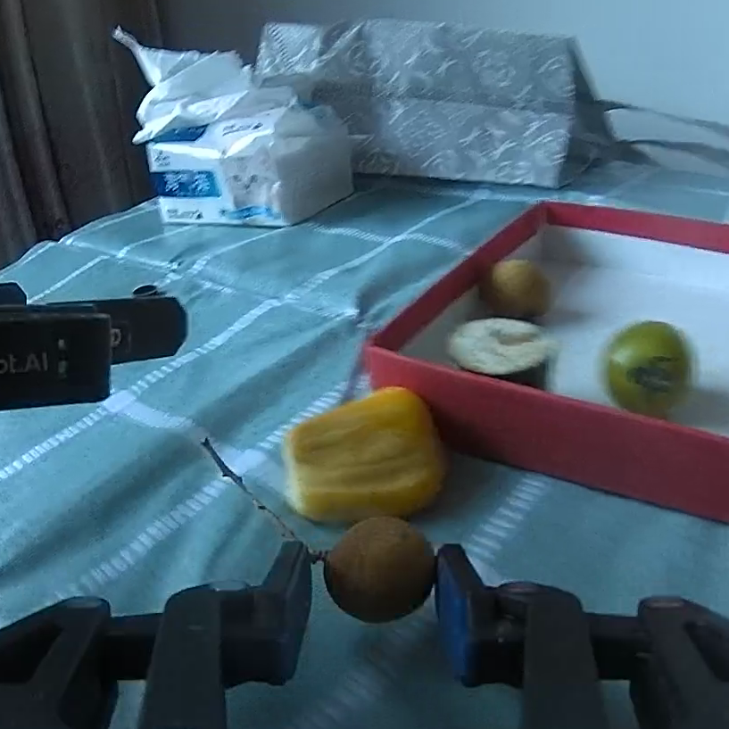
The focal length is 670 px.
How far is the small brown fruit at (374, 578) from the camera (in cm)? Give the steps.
True size: about 2.2 cm
Endpoints: (344, 611), (419, 531)
Apparent size = sqrt((419 - 344)^2 + (611 - 531)^2) = 110 px
Distance = focal length * true size / apparent size = 670 * 2.2 / 110 = 13.4 cm
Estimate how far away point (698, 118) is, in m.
0.616
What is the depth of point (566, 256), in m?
0.348
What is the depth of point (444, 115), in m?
0.481
